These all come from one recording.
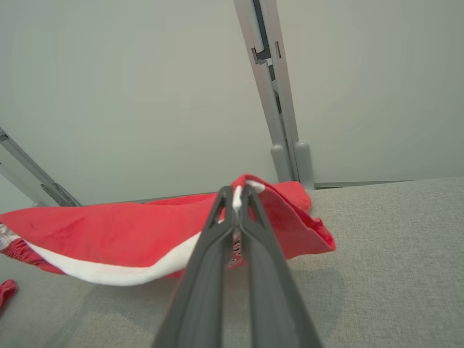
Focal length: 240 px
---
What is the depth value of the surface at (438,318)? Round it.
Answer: Roughly 20 centimetres.
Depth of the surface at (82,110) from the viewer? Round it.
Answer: Around 75 centimetres.
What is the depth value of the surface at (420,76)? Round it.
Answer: I'd say 50 centimetres.
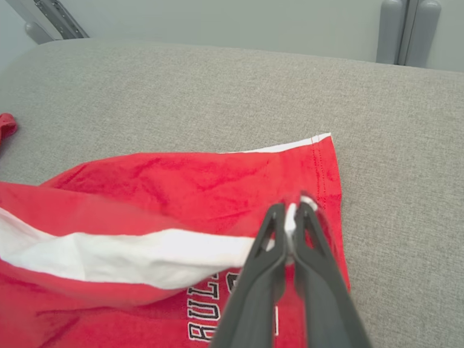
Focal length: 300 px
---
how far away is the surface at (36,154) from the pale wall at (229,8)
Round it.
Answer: approx 56 centimetres
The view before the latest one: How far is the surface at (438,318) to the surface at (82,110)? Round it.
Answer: About 91 centimetres, straight-line.
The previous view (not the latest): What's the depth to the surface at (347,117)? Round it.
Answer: It's 59 centimetres away.
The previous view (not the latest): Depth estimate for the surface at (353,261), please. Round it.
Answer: It's 26 centimetres away.
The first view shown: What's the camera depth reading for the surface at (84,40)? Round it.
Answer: Looks like 60 centimetres.
